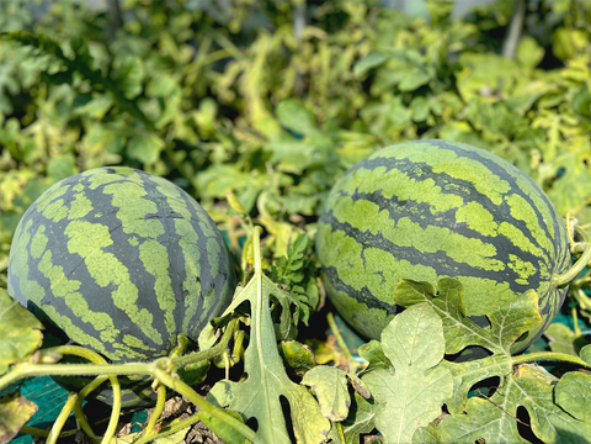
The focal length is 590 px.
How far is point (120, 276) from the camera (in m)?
0.492
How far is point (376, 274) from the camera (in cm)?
54.4
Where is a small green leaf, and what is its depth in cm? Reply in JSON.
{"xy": [329, 391], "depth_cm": 48.6}
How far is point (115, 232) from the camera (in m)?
0.503
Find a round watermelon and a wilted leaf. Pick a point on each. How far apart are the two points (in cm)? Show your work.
Round watermelon: at (438, 232), depth ≈ 52.3 cm
Wilted leaf: at (297, 357), depth ≈ 52.6 cm
Offset across the image ≈ 16.6 cm
Depth offset = 52.6 − 52.3 = 0.3 cm
Straight-line distance = √(offset across the image² + depth offset²) = √(16.6² + 0.3²) = 16.6 cm
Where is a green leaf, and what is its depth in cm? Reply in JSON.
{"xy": [462, 324], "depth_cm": 52.3}
